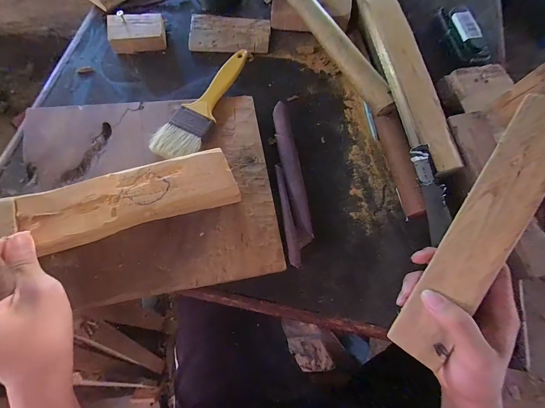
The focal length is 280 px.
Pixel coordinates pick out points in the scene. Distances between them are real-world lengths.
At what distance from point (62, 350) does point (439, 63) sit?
22.11 inches

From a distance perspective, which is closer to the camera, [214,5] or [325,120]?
[325,120]

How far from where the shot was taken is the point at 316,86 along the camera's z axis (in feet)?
1.248

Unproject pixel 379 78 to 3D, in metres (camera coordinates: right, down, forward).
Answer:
(0.123, -0.145, 0.320)

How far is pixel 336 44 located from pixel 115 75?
0.964ft

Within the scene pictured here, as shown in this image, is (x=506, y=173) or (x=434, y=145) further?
(x=434, y=145)

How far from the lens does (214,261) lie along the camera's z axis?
0.924 feet

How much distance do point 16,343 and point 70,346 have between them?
0.036m

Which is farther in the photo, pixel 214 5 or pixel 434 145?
pixel 214 5

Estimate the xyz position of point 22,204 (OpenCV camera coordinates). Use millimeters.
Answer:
(-222, 0, 245)

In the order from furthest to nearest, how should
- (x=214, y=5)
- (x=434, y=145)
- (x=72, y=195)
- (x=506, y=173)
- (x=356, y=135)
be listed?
1. (x=214, y=5)
2. (x=356, y=135)
3. (x=434, y=145)
4. (x=72, y=195)
5. (x=506, y=173)

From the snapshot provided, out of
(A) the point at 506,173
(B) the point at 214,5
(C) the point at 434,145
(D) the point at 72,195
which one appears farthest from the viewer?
(B) the point at 214,5

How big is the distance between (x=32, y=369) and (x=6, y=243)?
9.8 centimetres

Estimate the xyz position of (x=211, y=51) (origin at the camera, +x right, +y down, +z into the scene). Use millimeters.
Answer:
(-84, -210, 382)

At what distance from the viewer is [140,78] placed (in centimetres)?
37.9

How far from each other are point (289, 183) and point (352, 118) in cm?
13.4

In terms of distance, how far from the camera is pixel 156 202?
0.839 ft

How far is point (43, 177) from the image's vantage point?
0.986 ft

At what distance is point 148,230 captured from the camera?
0.941ft

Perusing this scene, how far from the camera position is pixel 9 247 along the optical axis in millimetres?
220

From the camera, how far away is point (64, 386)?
0.224 metres

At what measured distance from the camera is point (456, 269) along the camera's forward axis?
236 millimetres

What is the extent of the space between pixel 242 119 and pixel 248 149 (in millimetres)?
41
